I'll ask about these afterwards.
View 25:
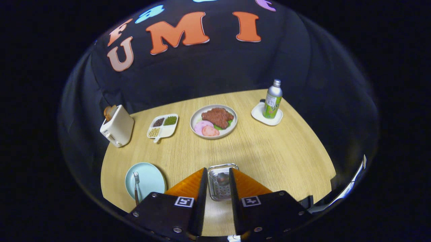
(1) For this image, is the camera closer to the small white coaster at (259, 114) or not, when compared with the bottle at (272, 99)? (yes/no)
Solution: no
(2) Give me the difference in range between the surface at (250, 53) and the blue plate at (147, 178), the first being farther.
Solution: The surface at (250, 53) sits 176 mm further back.
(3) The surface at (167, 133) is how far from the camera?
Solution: 475 mm.
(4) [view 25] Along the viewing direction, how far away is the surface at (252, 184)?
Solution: 98 mm.
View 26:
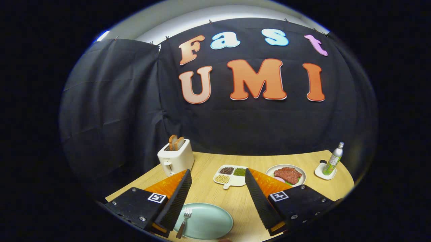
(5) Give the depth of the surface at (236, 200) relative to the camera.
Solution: I'd estimate 324 mm.
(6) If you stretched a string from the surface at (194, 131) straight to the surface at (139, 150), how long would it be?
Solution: I get 562 mm.
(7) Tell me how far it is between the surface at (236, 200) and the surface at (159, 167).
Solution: That's roughly 538 mm.
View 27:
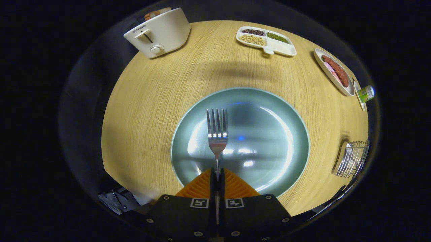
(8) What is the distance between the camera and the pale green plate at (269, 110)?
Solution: Approximately 160 mm.
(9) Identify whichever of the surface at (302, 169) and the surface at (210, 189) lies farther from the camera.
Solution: The surface at (302, 169) is the farther one.
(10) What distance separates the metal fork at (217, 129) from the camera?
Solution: Looks like 163 mm.
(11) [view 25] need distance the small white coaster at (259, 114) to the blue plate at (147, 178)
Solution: About 575 mm, straight-line.
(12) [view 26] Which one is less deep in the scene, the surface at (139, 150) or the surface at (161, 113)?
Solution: The surface at (139, 150), by the look of it.
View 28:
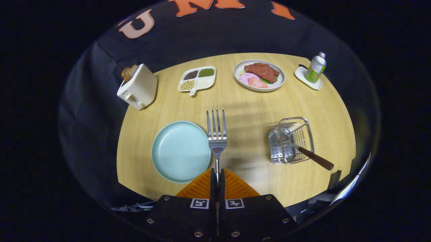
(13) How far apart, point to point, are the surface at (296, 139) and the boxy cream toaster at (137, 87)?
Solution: roughly 608 mm
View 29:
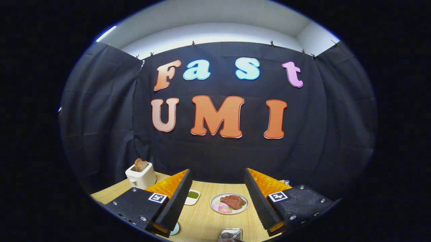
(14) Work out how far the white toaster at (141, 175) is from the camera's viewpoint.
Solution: Around 429 mm.
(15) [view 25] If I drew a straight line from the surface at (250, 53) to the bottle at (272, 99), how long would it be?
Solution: About 390 mm apart.
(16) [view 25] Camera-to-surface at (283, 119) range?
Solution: Somewhere near 447 mm.
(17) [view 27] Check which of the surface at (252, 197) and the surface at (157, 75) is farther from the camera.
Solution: The surface at (157, 75), I'd say.
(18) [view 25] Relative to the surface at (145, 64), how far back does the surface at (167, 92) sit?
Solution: The gap is 198 mm.
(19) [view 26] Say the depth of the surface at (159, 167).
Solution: It's 605 mm away.
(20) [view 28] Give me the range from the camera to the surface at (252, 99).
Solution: 348 mm from the camera.
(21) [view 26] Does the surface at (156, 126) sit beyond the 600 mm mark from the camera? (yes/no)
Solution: yes
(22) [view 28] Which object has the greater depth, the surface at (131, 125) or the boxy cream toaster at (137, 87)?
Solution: Looks like the surface at (131, 125).
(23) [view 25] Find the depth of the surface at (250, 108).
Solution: Roughly 542 mm.
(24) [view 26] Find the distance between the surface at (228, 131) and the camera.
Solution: Looks like 772 mm.
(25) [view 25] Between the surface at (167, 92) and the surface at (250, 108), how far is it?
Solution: Around 555 mm, point to point.
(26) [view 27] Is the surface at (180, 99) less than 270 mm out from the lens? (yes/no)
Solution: yes
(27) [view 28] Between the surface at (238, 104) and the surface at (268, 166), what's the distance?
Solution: About 239 mm apart.
